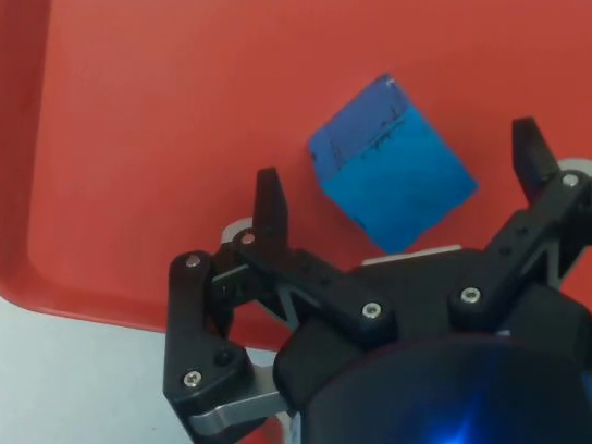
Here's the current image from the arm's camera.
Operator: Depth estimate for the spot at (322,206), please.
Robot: About 0.33 meters
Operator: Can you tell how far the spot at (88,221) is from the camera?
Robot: About 0.32 meters
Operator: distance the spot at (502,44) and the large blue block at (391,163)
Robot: About 0.08 meters
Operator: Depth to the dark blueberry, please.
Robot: Dark blueberry not visible
